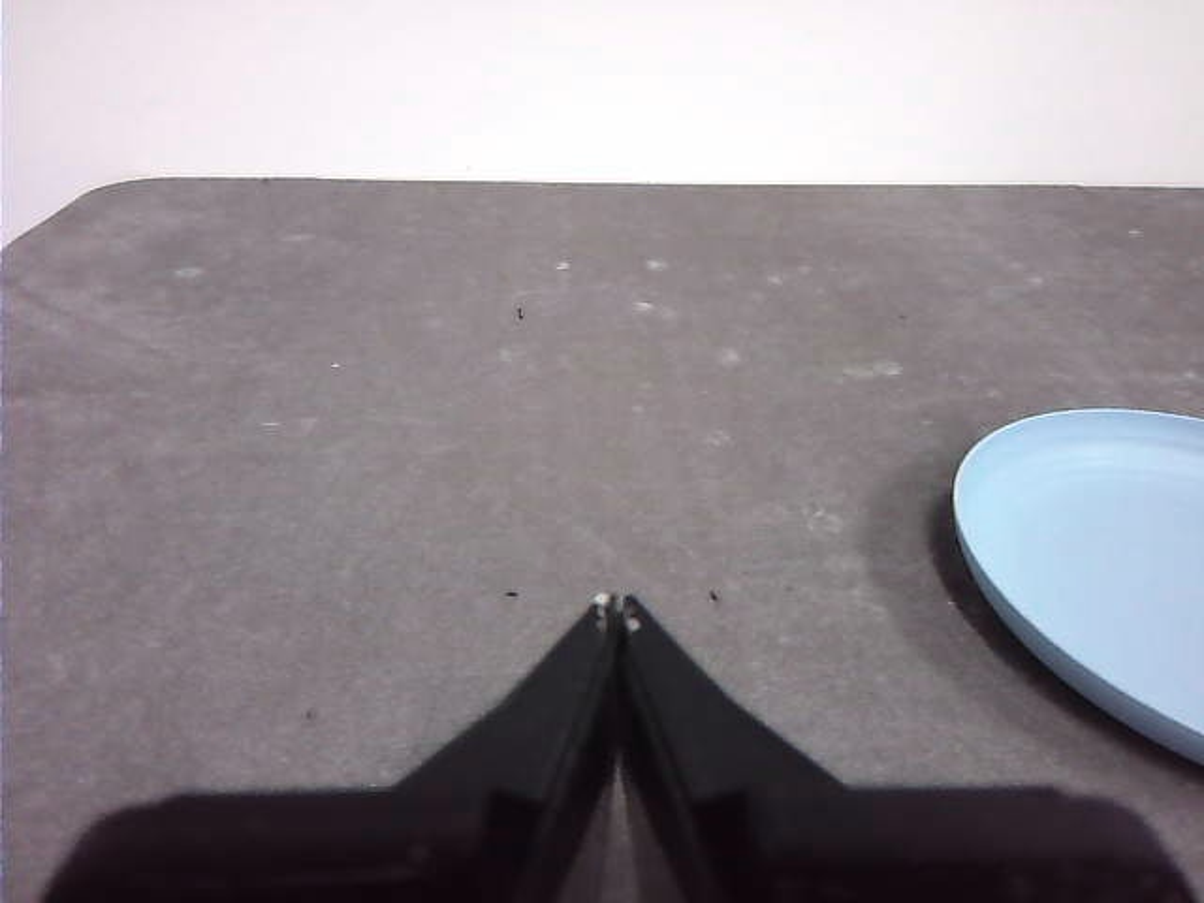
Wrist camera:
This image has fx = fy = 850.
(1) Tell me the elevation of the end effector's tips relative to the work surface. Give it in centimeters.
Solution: 11.8 cm.
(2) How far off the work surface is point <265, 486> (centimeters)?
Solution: 0.0 cm.
